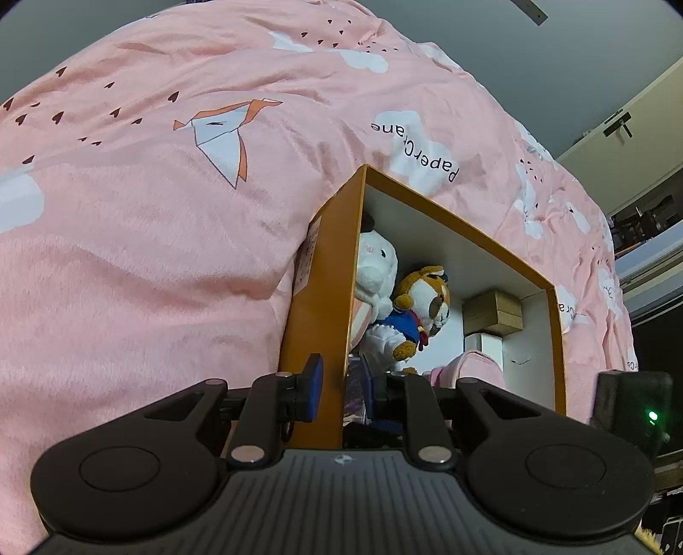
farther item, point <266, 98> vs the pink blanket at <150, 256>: Point <266, 98>
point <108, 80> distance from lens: 23 centimeters
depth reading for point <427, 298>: 29 centimeters
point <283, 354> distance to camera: 23 centimeters
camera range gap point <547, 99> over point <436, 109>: 99 centimeters
